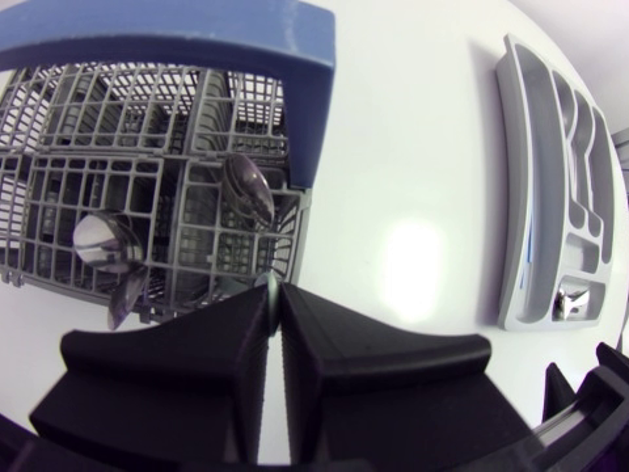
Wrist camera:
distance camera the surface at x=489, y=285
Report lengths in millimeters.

282 millimeters.

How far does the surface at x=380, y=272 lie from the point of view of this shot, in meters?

0.261 meters.

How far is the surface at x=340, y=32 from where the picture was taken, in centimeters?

27.5 centimeters.

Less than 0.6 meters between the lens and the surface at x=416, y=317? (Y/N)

Y.

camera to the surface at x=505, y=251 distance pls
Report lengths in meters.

0.289 meters.

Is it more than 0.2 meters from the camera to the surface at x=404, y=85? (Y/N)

Y.

